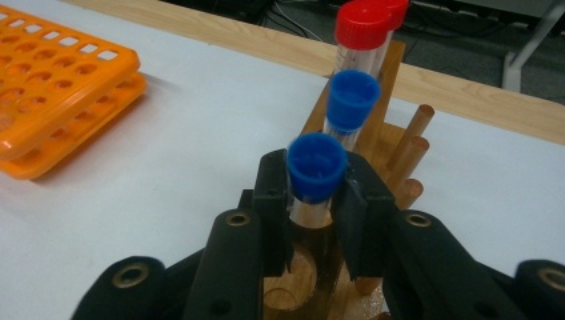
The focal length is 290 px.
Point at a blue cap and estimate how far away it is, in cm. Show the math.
Location: (316, 158)
Edge pixels: (316, 134), (316, 203)
Size in the image = 203 - 134 = 69 px
Actual size ≈ 2.1 cm
Distance from the camera = focal length * actual size / size in the image = 290 * 2.1 / 69 = 8.8 cm
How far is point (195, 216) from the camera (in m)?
0.20
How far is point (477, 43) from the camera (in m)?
1.53
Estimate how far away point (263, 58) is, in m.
0.36
